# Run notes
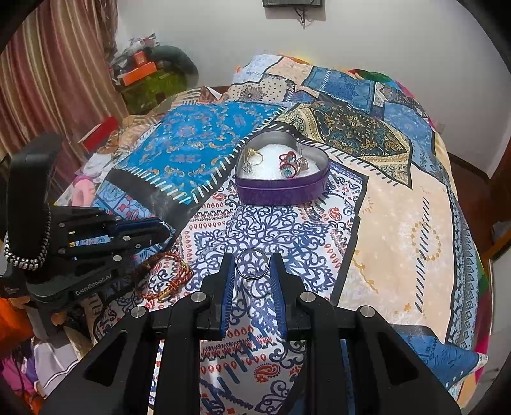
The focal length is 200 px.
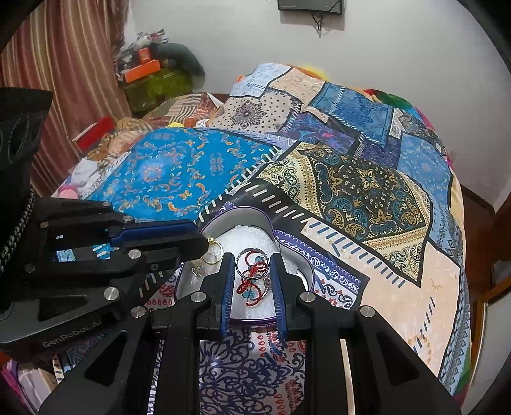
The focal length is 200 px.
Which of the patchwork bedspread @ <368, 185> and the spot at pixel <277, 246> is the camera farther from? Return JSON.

{"value": "patchwork bedspread @ <368, 185>"}

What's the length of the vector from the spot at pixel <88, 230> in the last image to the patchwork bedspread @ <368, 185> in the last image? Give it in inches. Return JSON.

{"value_in": 10.8}

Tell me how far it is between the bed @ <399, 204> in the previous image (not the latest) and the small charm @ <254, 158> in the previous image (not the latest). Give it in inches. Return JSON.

{"value_in": 7.5}

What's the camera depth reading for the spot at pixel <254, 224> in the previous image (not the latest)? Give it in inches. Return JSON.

{"value_in": 7.0}

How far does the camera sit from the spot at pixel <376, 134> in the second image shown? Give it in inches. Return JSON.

{"value_in": 17.7}

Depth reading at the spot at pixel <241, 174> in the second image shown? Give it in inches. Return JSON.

{"value_in": 9.1}

